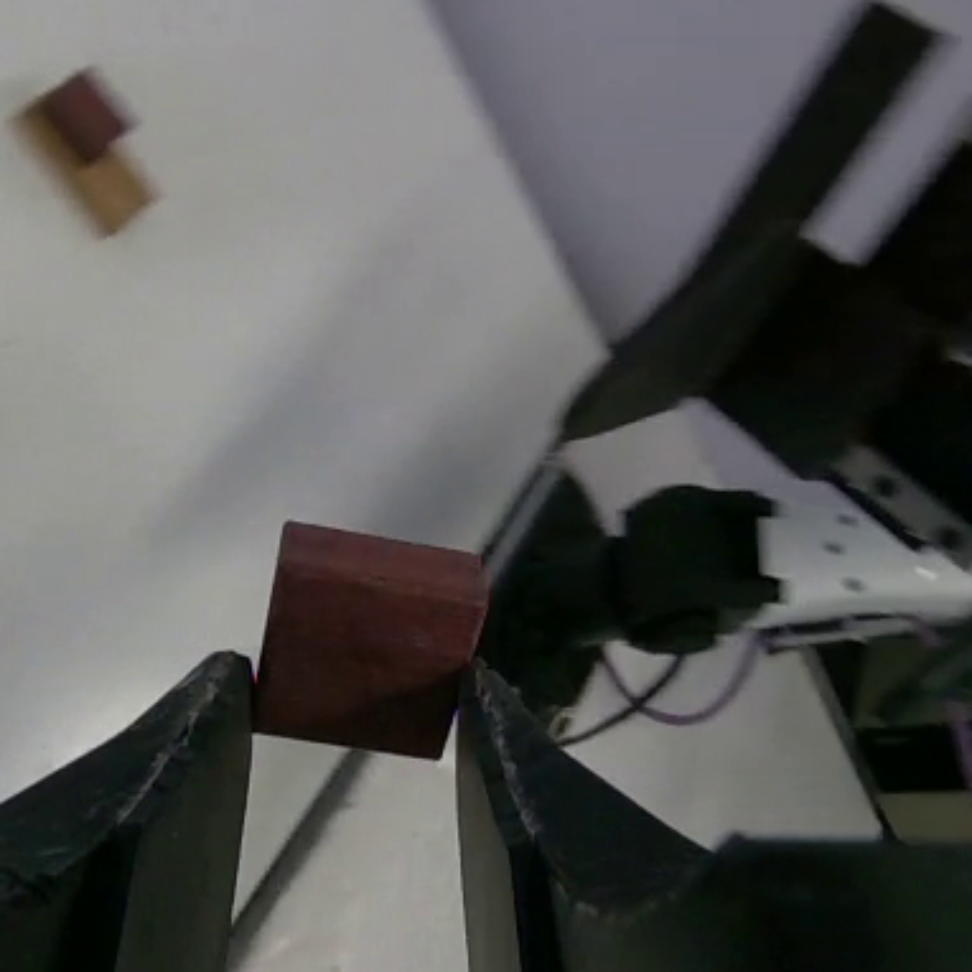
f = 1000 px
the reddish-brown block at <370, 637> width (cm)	3.0
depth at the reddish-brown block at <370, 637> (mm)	143
